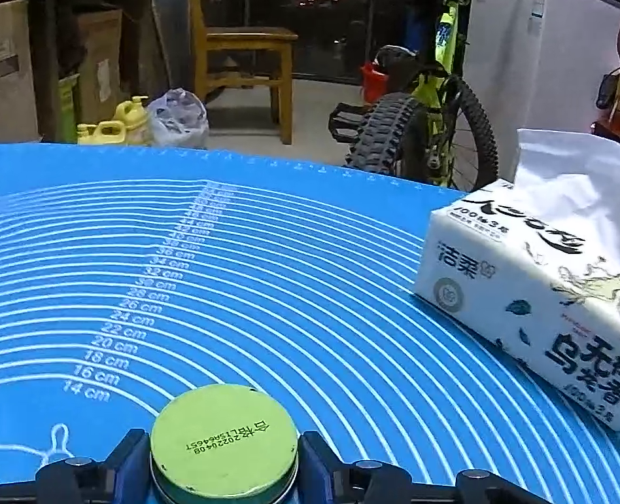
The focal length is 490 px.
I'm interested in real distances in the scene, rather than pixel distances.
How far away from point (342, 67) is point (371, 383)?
3.025m

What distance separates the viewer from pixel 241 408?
138 mm

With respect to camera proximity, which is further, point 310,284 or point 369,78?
point 369,78

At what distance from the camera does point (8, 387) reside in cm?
17.0

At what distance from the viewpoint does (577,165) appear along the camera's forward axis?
24.2cm

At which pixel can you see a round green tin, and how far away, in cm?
[225, 448], 12.5 cm

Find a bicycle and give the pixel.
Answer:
(425, 95)

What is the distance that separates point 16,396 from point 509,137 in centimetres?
133.1

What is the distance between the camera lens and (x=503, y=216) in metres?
0.231

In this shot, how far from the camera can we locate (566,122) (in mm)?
1113

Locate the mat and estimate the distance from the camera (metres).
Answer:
[98, 278], 0.243 metres

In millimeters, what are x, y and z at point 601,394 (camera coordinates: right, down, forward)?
(134, 56, 186)

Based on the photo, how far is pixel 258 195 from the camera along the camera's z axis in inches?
13.70

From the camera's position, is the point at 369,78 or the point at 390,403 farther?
the point at 369,78

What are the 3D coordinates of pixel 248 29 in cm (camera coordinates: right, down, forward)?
(-21.6, -92.1, 185.6)

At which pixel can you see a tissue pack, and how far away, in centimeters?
(556,291), 19.6 centimeters

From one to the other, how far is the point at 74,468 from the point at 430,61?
0.826 m

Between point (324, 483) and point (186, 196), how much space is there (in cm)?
27.0

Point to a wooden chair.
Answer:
[242,49]

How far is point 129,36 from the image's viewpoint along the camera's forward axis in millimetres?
1505

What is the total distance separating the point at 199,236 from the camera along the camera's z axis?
0.290m

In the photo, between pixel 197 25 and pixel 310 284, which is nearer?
pixel 310 284
